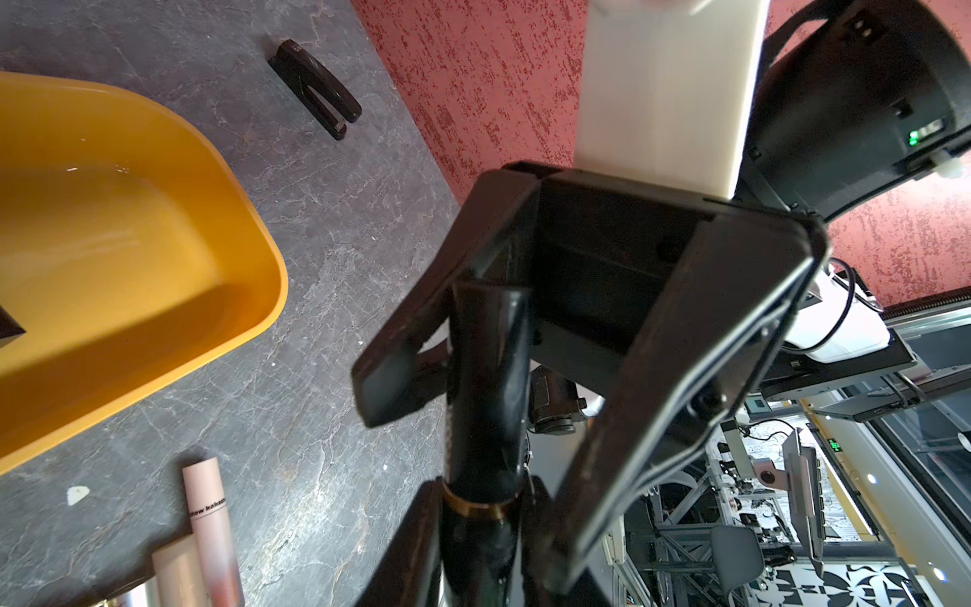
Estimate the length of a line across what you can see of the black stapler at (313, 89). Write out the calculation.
Physical size ≈ 4.9 cm
Edges: (301, 101), (331, 73)
Size in pixels = sqrt((331 - 301)^2 + (101 - 73)^2) = 41 px
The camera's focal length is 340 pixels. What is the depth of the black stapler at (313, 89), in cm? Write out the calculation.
Distance from the camera = focal length * physical size / size in pixels = 340 * 4.9 / 41 = 40.6 cm
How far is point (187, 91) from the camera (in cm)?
31.2
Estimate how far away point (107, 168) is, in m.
0.24
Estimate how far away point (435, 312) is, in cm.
8.5
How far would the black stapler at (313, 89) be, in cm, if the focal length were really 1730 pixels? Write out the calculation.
Distance from the camera = focal length * physical size / size in pixels = 1730 * 4.9 / 41 = 206.8 cm
